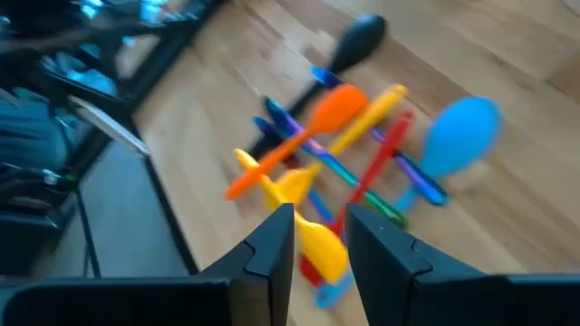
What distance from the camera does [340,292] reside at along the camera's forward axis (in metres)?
0.311

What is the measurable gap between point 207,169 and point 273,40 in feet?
0.742

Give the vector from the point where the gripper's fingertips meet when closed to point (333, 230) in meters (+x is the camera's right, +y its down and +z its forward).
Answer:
(0.031, 0.054, 0.204)

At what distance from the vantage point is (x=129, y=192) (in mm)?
2027

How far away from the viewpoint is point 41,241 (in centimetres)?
238.9

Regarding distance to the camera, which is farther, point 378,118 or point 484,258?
point 378,118

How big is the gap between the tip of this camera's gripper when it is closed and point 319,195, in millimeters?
249

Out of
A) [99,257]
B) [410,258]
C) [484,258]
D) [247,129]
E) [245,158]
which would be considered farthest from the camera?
[99,257]

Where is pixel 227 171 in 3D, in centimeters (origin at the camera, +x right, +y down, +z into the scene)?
(-10.1, 1.3, 44.0)

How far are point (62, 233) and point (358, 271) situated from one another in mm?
3021

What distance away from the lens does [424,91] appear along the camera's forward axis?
12.70 inches

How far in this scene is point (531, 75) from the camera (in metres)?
0.276

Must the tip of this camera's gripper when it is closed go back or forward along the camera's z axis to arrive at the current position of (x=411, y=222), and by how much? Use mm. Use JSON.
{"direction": "forward", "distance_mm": 190}

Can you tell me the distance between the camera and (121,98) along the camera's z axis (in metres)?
0.578

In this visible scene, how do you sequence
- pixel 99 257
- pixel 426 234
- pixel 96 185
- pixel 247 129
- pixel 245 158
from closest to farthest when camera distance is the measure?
pixel 426 234, pixel 245 158, pixel 247 129, pixel 99 257, pixel 96 185

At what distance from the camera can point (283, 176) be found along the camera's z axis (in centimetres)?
38.8

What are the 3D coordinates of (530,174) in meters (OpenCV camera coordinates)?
(0.211, 0.011, 0.260)

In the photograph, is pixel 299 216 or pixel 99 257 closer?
pixel 299 216

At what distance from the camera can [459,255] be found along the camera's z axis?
0.896ft

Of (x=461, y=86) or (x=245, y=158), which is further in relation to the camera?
(x=245, y=158)

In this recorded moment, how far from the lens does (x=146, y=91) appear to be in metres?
0.583

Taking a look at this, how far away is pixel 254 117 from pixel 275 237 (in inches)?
14.84

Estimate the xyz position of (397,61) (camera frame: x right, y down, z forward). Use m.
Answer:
(0.121, -0.120, 0.346)

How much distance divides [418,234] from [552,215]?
0.360ft

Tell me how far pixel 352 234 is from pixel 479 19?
331mm

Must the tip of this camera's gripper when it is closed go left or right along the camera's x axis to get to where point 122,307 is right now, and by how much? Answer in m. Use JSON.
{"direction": "left", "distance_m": 0.031}

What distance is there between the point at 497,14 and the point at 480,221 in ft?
0.706
